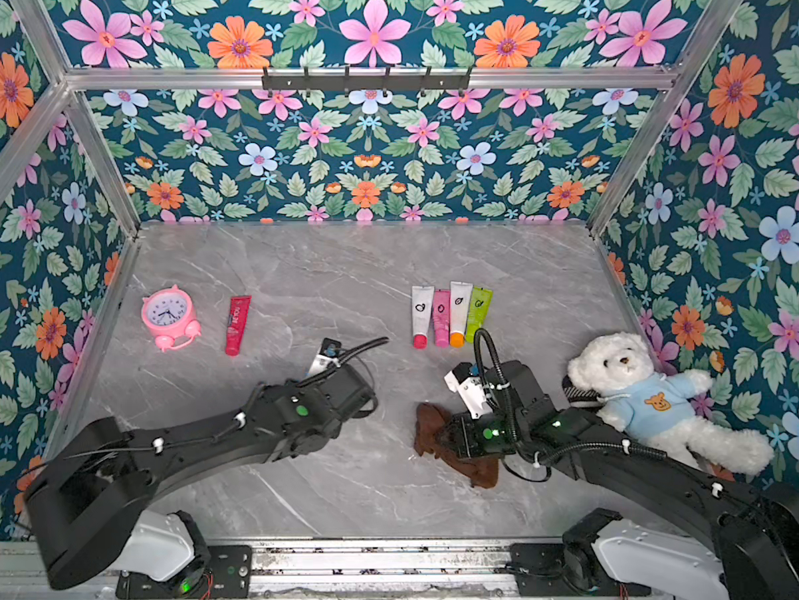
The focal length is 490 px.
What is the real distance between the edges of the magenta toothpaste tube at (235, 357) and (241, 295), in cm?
14.3
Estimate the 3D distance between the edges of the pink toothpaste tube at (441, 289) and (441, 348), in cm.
14.6
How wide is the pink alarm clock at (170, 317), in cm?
10.7
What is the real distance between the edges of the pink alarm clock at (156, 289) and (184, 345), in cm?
13.7
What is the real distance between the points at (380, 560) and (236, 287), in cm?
61.4
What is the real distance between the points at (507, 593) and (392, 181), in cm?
83.3
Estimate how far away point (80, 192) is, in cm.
105.1
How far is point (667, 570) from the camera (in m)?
0.536
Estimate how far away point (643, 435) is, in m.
0.826
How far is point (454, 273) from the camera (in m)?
1.130
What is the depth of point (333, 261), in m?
1.151
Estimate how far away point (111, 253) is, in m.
1.194
